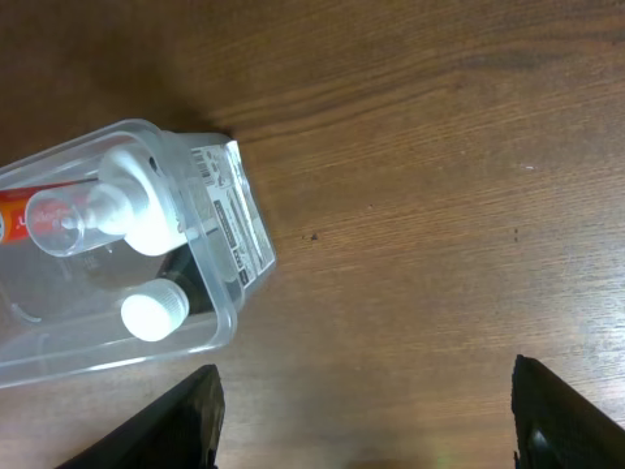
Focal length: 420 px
* **forward distance from the fingertips along the tool axis to the container near [31, 327]:** 26.1 centimeters
* **sideways move to the container near [31, 327]:** 31.5 centimeters left
